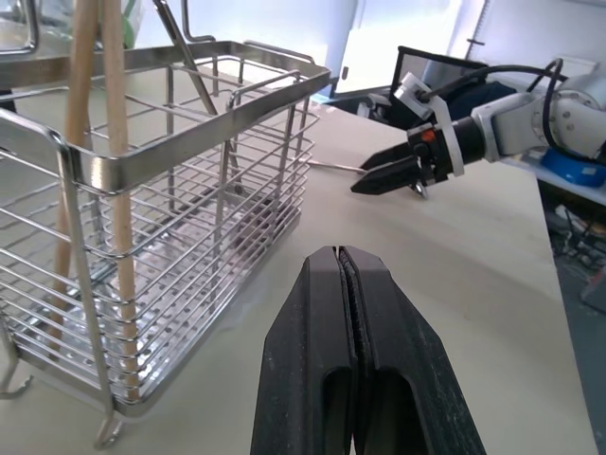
Q1. What depth does the camera see the surface at (575, 118) at?
A1. 13.1 in.

Q2. Estimate the camera's range to the thin metal handle seen at (189, 65).
A2. 9.3 in.

Q3. The surface at (442, 385) — depth?
A3. 2.4 in.

Q4. Seen from the camera, which is farther off, the surface at (559, 355) or the surface at (491, 119)?
A4. The surface at (491, 119).

Q5. Quick one: depth of the surface at (118, 401)?
A5. 6.8 in.

